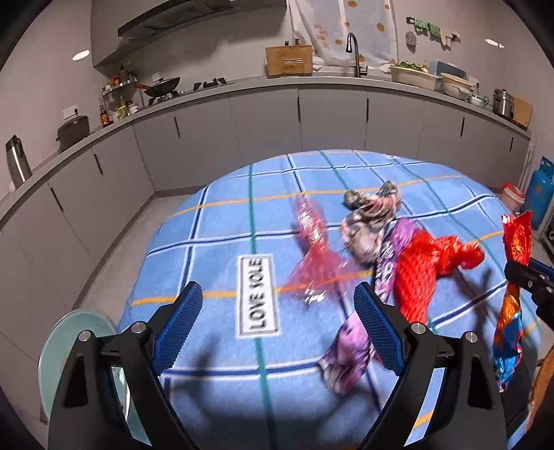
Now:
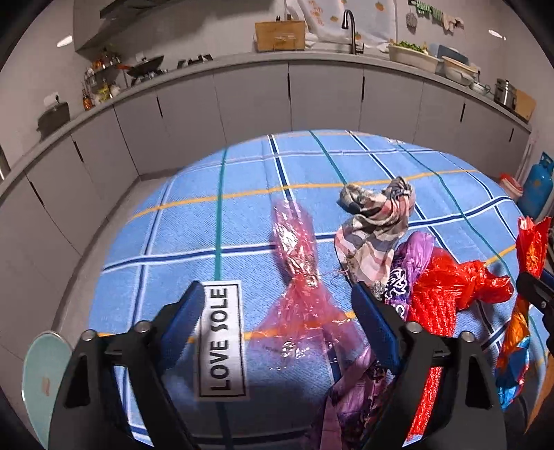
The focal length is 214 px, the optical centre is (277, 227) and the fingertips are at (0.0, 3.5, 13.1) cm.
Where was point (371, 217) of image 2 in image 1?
[367, 212]
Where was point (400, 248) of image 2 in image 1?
[389, 231]
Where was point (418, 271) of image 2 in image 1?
[403, 244]
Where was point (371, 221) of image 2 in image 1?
[367, 214]
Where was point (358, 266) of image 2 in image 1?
[358, 241]
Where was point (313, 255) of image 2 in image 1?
[325, 233]
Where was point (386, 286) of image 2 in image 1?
[378, 253]
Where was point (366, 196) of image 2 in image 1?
[363, 197]
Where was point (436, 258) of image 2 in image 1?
[417, 234]
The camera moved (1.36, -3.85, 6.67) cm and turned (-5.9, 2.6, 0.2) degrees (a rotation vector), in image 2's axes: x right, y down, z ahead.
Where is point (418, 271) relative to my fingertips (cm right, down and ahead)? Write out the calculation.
In image 1: (403, 244)
Lens distortion: too large to triangulate
Depth ≈ 13.8 cm
Right of the camera ≈ 11.0 cm
Down from the camera ≈ 3.5 cm
Offset = (right, down, depth) - fingertips = (11.0, 3.5, 13.8) - (0.0, 3.5, 13.1) = (11.0, 0.0, 0.7) cm
Between the fingers? no
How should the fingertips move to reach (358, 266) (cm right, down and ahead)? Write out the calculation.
In image 1: (358, 241)
Lens distortion: small
Corrected for the turn = (358, 241) rotated by (5.9, -2.6, -0.2) degrees = (347, 219)
Disparity in y = 219 - 266 = -47 px
Pixels from centre = 219 - 227 = -8 px
Depth = (focal length · move down - pixels from centre · move ahead) / disparity = (214 · (-3.85) - (-8) · 6.67) / (-47) = (-823.9 - (-53.36)) / (-47) = -770.54 / (-47) = 16.4 cm
Right of the camera ≈ 6.7 cm
Down from the camera ≈ 3.1 cm
Offset = (right, down, depth) - fingertips = (6.7, 3.1, 16.4) - (0.0, 3.5, 13.1) = (6.7, -0.4, 3.3) cm
Between the fingers? no
